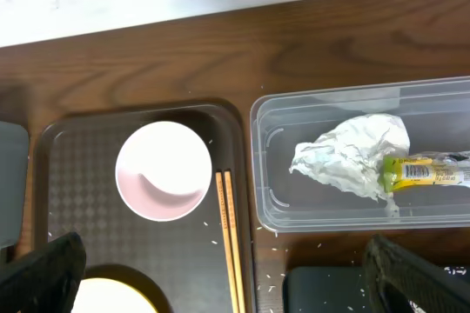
> Would a rule saying the gripper must be to the left of the crumpled tissue @ 349,156, in the camera's view, be satisfied?
yes
> As the camera sees it, on which side, right or left, is the yellow-green wrapper @ 436,169 free to be touched without a sideways swipe also catching the crumpled tissue @ 349,156?
right
